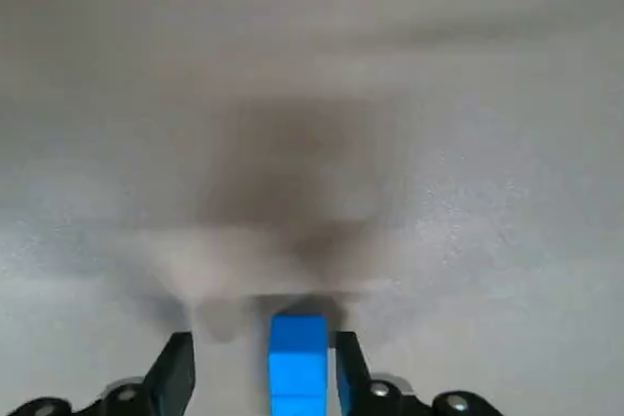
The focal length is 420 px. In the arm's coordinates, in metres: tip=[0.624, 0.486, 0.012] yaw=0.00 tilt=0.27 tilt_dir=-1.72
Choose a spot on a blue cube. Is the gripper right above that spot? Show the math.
Blue cube: pixel (299, 353)
Going straight down, the gripper lands at: (267, 346)
Gap right in the picture ≈ 0.012 m
Gap up in the picture ≈ 0.015 m
Picture right, in the arm's axes = (cos(yaw), sin(yaw)) = (cos(0.00), sin(0.00)) = (1.000, 0.000)
Picture up, in the arm's axes = (-sin(yaw), cos(yaw)) = (0.000, 1.000)
Move = gap right × picture right + gap up × picture up = 0.012 × (1.000, 0.000) + 0.015 × (0.000, 1.000) = (0.012, 0.015) m
Target = tip + move = (0.624, 0.486) + (0.012, 0.015) = (0.636, 0.501) m
Distance to move = √(0.012² + 0.015²) = 0.019 m
Lined up (within 0.02 m)? 0.019 < 0.02, so yes
